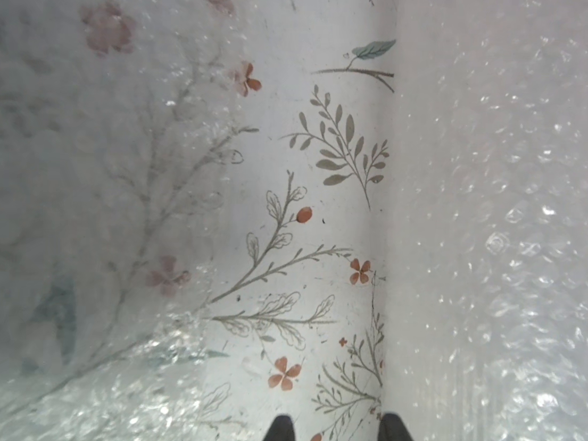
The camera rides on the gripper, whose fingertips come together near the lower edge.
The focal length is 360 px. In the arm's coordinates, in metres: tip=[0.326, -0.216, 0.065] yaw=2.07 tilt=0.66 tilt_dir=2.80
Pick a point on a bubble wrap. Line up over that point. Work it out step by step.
Bubble wrap: pixel (498, 246)
Where the gripper would land: (270, 356)
Offset right in the image: about 0.054 m
Offset up in the image: about 0.045 m
Image right, in the arm's axes = (cos(yaw), sin(yaw)) = (cos(2.07), sin(2.07)) = (-0.479, 0.878)
Image up, in the arm's axes = (-sin(yaw), cos(yaw)) = (-0.878, -0.479)
Move = offset right * image right + offset up * image up = 0.054 * (-0.479, 0.878) + 0.045 * (-0.878, -0.479) = (-0.065, 0.026) m
New position = tip + move = (0.326, -0.216) + (-0.065, 0.026) = (0.261, -0.190) m
Distance to move = sqrt((-0.065)^2 + 0.026^2) = 0.070 m
Lined up to begin with (within 0.02 m)? 0.070 >= 0.02, so no
